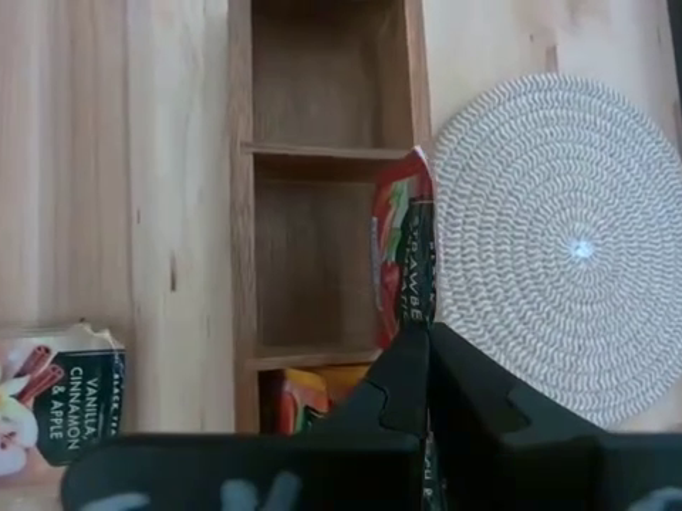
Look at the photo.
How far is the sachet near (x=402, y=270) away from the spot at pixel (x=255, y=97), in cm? about 13.8 cm
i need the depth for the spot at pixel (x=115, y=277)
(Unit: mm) about 201 mm
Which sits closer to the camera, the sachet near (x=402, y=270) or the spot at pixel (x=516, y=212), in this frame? the sachet near (x=402, y=270)
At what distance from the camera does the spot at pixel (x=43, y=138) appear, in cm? about 20.1 cm
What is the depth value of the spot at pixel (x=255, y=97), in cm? about 21.7 cm
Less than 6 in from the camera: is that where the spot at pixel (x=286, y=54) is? no
